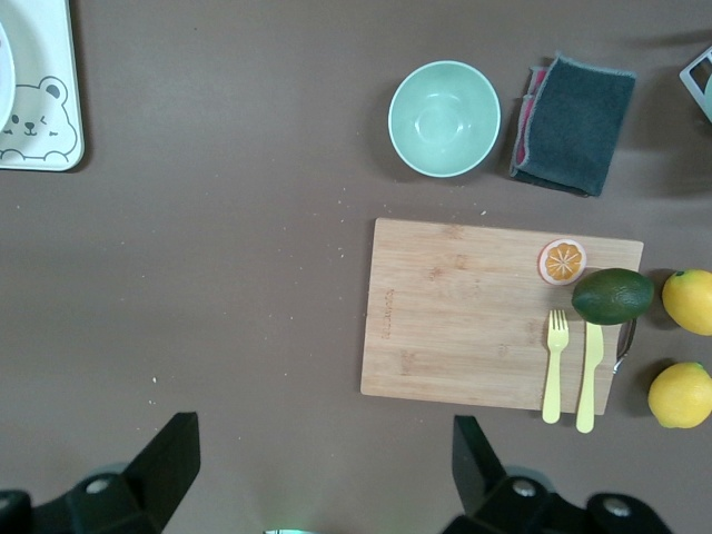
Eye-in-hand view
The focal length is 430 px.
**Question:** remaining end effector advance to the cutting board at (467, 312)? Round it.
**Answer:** 15 inches

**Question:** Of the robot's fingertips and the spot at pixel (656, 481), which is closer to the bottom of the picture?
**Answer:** the spot at pixel (656, 481)

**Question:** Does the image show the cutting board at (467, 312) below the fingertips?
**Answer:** no

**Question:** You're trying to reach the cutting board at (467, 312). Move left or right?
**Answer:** right

